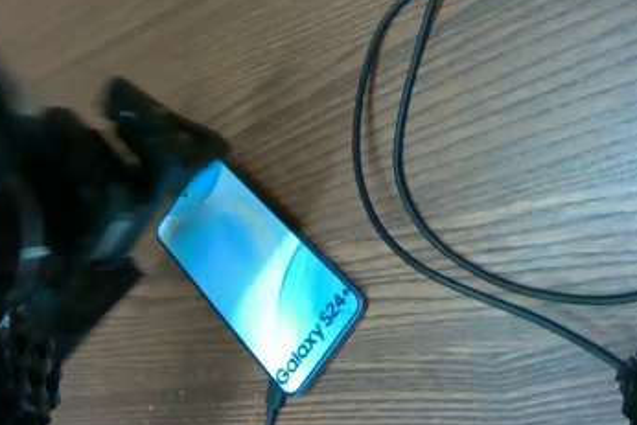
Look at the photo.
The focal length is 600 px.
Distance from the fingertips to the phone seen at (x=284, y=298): 28.0 cm.
